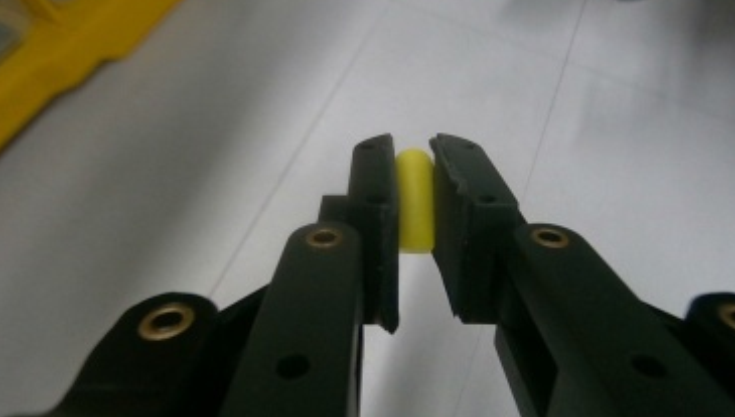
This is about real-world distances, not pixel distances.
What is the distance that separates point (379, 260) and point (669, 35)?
227 mm

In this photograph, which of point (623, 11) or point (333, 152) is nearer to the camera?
point (333, 152)

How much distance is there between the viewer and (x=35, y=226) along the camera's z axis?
0.162 m

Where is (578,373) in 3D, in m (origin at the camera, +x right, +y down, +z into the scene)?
(0.027, 0.021, 0.054)

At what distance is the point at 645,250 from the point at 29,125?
250 mm

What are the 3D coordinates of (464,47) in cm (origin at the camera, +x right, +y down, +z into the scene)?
(4.7, -7.8, 21.0)

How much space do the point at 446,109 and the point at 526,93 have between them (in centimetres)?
4.0

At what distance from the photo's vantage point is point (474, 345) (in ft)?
0.484

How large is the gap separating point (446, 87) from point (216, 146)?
0.103 m

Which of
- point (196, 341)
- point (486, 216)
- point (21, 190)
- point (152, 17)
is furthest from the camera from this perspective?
point (152, 17)

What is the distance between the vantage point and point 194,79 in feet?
0.640

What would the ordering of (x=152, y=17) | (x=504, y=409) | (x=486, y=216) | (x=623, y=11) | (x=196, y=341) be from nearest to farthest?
1. (x=196, y=341)
2. (x=486, y=216)
3. (x=504, y=409)
4. (x=152, y=17)
5. (x=623, y=11)

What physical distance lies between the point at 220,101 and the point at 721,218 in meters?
0.214

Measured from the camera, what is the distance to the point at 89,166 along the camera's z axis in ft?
0.571

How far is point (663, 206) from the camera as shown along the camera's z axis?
174 mm

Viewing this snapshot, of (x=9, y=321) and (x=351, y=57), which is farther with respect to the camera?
(x=351, y=57)

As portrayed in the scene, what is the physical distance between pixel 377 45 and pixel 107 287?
15.2 cm

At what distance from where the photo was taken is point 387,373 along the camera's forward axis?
0.143 metres

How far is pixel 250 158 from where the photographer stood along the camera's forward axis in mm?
178

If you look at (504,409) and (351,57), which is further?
(351,57)

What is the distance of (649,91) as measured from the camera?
20.2 centimetres

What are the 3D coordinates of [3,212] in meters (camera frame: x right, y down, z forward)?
(-0.134, 0.001, 0.164)

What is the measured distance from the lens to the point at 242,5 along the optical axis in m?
0.217
